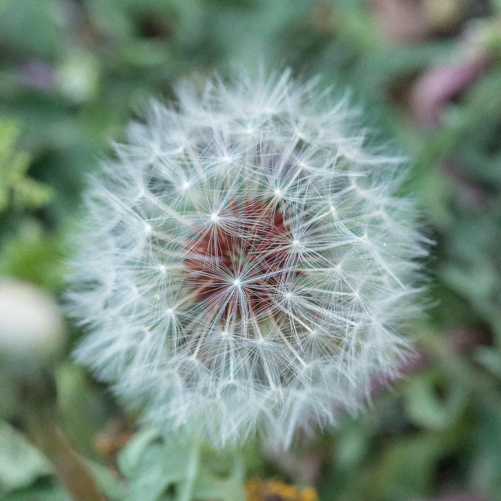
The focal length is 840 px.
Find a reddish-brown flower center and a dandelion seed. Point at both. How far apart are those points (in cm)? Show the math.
Reddish-brown flower center: pixel (242, 259), depth: about 8.7 cm
Dandelion seed: pixel (248, 262), depth: about 8.6 cm
Gap across the image: about 0.1 cm
Depth gap = 8.7 - 8.6 = 0.1 cm
Distance = sqrt(gap across the image^2 + depth gap^2) = sqrt(0.1^2 + 0.1^2) = 0.1 cm
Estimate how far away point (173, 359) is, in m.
0.088
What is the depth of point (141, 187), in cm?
9.2
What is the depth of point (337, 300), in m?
0.087
